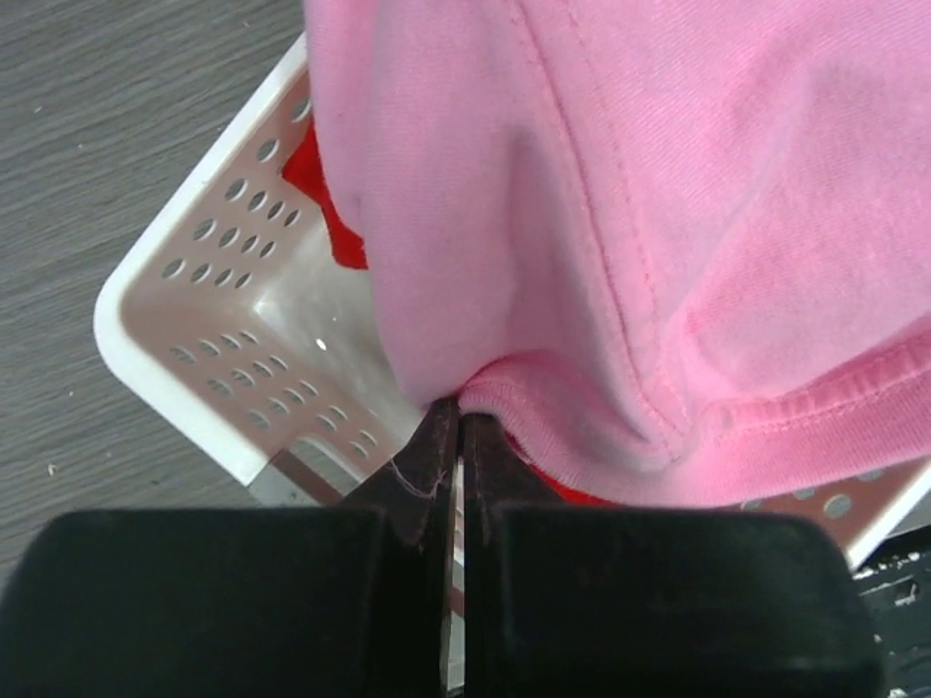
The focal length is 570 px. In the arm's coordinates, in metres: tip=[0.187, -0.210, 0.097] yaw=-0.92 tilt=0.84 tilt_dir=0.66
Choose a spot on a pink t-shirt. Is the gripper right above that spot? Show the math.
Pink t-shirt: pixel (624, 218)
Going straight down, the gripper lands at: (460, 384)
Error right in the picture ≈ 0.029 m
Error up in the picture ≈ 0.042 m
Picture right, in the arm's axes = (cos(yaw), sin(yaw)) = (cos(-0.92), sin(-0.92)) = (0.606, -0.796)
Picture up, in the arm's axes = (-sin(yaw), cos(yaw)) = (0.796, 0.606)
Move = error right × picture right + error up × picture up = 0.029 × (0.606, -0.796) + 0.042 × (0.796, 0.606) = (0.051, 0.002) m
New position = tip + move = (0.187, -0.210) + (0.051, 0.002) = (0.238, -0.208) m
Distance to move = √(0.051² + 0.002²) = 0.051 m
Lined up (within 0.02 m)? 0.051 ≥ 0.02, so no
